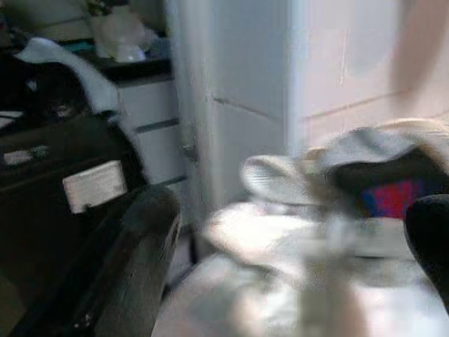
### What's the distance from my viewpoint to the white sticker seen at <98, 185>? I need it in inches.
17.1

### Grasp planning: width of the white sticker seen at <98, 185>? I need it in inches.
1.7

